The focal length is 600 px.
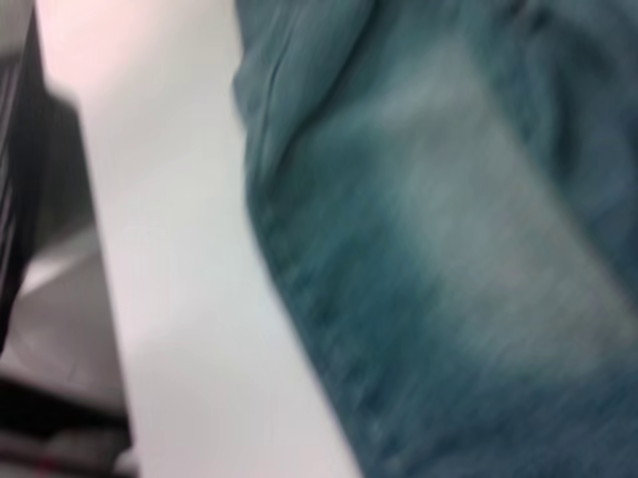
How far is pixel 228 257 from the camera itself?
35.6 cm

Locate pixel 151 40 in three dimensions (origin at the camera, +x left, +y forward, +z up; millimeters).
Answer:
(135, 471, 155)

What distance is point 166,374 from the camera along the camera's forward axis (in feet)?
1.141

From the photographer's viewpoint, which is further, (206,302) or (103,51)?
(103,51)

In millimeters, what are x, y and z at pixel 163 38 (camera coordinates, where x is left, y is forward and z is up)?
(124, 465, 155)

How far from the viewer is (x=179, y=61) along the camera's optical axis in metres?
0.446

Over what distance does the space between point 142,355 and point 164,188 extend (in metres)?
0.109

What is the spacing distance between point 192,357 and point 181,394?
0.022 meters

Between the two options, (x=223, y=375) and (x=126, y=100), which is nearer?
(x=223, y=375)

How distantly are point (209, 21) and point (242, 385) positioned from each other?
276 millimetres

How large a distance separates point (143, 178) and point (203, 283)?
0.102m

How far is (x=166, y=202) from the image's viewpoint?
0.393m

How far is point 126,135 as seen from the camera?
0.437m

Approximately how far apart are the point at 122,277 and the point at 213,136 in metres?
0.109

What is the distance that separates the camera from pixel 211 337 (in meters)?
0.341

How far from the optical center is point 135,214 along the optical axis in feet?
1.319

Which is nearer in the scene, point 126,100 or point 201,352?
point 201,352

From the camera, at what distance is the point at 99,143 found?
17.63 inches

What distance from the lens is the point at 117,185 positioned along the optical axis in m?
0.421

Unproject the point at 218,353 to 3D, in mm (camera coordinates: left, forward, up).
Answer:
(59, 336, -63)

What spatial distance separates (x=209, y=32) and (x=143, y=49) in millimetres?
61
